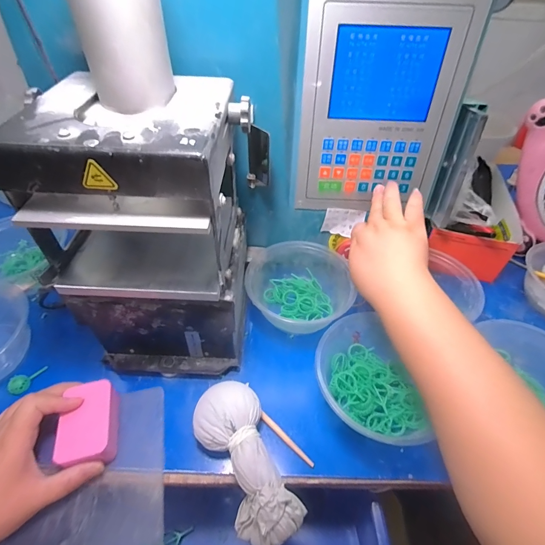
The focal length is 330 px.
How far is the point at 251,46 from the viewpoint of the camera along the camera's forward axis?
0.978 ft

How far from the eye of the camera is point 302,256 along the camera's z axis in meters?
0.467

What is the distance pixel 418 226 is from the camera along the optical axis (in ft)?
1.064

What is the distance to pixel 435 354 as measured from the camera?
0.250 meters

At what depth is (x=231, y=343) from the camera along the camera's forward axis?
1.189ft

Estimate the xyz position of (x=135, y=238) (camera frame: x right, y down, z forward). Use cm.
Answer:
(-13.1, -3.2, 31.7)

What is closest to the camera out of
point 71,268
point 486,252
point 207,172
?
point 207,172

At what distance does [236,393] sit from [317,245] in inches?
9.09

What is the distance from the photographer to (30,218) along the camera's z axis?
8.95 inches

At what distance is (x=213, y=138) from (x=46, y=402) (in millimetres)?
276

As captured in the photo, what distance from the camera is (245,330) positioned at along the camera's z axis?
425mm

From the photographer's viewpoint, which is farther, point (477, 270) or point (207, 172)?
point (477, 270)

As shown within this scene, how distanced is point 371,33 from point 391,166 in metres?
0.133

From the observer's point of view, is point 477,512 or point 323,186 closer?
point 477,512

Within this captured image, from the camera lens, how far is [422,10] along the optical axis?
0.994ft

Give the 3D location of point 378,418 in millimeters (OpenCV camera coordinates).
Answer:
(107, 147, 334)

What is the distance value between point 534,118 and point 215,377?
522 mm

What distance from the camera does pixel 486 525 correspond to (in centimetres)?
20.8

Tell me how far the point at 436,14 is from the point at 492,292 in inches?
14.21

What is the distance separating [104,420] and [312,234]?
317 mm

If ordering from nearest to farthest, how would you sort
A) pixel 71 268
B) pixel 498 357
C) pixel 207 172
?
pixel 207 172
pixel 498 357
pixel 71 268

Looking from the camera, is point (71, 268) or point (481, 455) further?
point (71, 268)

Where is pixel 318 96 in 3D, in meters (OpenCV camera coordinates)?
(0.048, -0.182, 0.344)
